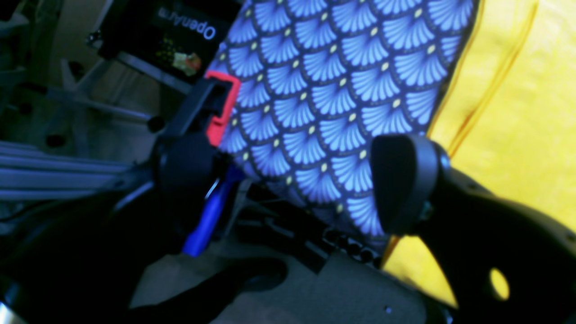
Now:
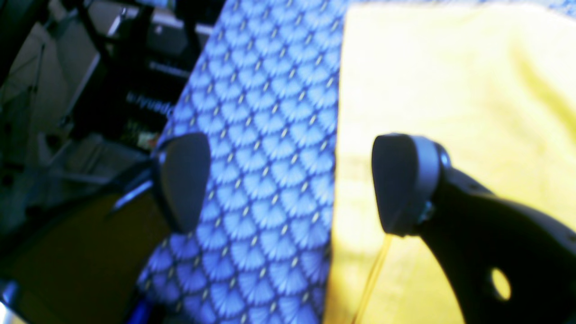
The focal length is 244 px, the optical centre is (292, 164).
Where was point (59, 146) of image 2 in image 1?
[83, 73]
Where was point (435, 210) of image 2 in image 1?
on the gripper
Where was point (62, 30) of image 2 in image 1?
out of view
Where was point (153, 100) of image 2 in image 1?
[188, 18]
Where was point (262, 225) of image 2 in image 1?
[412, 79]
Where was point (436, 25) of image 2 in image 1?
out of view
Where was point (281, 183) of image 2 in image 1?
[444, 26]
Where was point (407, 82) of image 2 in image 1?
out of view
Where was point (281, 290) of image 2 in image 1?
hidden
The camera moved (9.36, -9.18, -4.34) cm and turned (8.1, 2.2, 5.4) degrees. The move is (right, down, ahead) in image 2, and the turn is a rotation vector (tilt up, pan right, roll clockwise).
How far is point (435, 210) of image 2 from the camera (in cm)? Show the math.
In image 1: it moves with the camera, so can't triangulate
Depth: about 7.2 cm
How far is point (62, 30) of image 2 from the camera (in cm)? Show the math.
In image 1: out of view, so can't triangulate
Depth: about 164.7 cm
